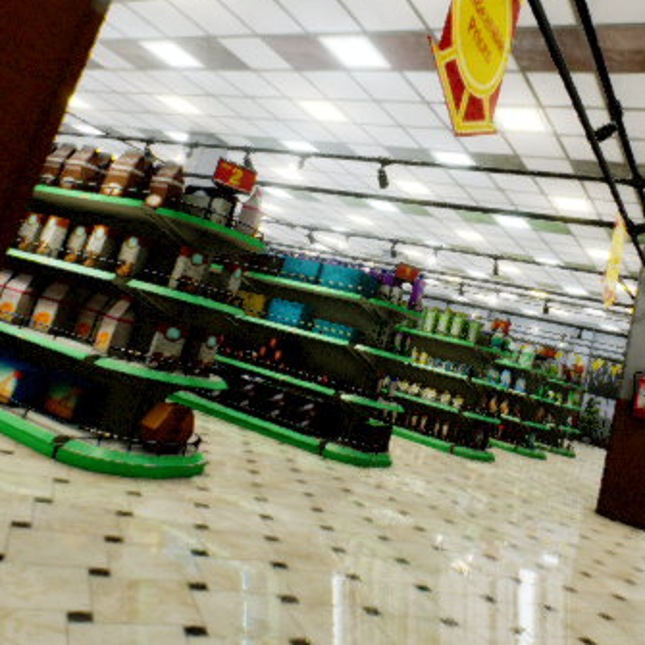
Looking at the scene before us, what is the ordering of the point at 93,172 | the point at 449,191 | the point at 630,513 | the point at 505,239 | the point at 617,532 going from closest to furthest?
1. the point at 93,172
2. the point at 617,532
3. the point at 630,513
4. the point at 449,191
5. the point at 505,239

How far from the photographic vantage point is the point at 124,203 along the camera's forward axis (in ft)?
16.6

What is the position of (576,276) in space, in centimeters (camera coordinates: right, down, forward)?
(749, -136, 1711)

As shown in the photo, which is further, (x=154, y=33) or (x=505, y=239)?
(x=505, y=239)

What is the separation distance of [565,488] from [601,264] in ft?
23.4

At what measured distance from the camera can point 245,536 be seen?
417 cm

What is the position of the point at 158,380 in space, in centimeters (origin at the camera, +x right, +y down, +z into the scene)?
(-124, 41, 531)

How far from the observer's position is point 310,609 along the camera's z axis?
330 cm

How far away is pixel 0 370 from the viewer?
5.66 meters

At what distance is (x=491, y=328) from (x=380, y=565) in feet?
26.1

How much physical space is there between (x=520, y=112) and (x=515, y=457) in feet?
25.6

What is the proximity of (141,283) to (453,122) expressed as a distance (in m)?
3.38

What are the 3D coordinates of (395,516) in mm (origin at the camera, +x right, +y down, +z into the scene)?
(674, 1621, 5533)

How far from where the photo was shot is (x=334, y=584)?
3.69 metres

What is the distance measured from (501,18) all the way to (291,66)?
7179mm

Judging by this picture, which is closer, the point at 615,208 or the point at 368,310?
the point at 368,310

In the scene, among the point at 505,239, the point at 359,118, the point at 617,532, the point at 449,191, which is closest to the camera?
the point at 617,532

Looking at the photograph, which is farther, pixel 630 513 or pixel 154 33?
pixel 154 33

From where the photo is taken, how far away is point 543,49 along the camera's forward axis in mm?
6235

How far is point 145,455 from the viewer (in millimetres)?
4969

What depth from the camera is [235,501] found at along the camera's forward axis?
4888mm

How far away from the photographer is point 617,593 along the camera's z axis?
4728 mm

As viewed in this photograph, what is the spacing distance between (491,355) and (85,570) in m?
9.14
